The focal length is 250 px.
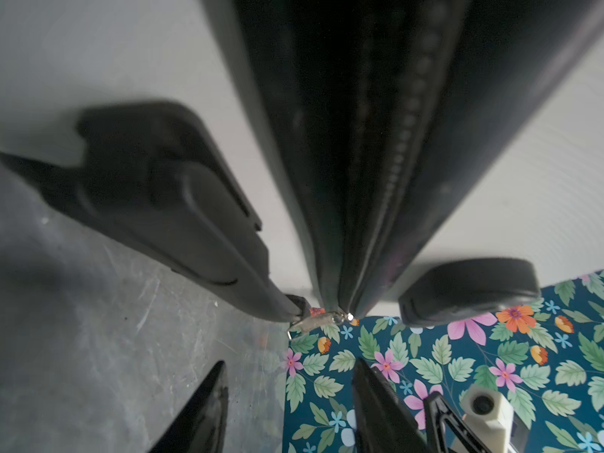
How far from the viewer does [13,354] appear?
0.074m

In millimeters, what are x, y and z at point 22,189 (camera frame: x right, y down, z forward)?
(-88, -11, 77)

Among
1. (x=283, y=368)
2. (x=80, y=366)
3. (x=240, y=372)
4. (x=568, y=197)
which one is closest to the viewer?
(x=568, y=197)

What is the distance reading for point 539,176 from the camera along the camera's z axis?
2.50 inches

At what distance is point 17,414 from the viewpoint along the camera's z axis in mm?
74

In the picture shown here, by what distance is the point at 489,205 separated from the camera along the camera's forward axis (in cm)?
7.0

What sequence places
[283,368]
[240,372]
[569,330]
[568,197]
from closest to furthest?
[568,197] < [240,372] < [283,368] < [569,330]

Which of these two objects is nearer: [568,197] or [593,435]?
[568,197]

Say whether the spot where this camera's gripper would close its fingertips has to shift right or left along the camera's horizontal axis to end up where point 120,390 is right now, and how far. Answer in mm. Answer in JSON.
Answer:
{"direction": "left", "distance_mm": 79}

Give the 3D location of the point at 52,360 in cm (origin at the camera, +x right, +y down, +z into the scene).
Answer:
(-8.6, 4.3, 8.4)

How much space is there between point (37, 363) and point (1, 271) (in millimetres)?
31

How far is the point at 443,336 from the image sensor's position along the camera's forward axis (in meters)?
0.638

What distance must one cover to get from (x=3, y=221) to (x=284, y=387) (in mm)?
490

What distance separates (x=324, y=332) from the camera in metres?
0.672

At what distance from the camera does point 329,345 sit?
2.156 feet

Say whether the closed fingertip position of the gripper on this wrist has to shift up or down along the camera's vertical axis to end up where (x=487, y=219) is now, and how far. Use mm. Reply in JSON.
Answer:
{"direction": "up", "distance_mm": 53}

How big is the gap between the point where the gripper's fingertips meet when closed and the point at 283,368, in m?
0.417

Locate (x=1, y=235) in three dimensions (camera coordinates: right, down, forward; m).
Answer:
(-0.089, 0.002, 0.072)

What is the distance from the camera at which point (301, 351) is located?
656mm

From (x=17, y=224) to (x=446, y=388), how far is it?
2.468 ft

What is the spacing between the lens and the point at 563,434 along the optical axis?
545 mm

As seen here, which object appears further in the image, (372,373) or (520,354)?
(520,354)

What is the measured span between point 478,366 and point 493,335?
0.084 m

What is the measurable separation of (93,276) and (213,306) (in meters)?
0.111

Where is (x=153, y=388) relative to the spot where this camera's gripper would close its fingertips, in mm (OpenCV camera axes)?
(-76, 30, 39)

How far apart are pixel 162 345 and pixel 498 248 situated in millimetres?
161

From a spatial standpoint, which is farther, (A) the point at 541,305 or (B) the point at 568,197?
(A) the point at 541,305
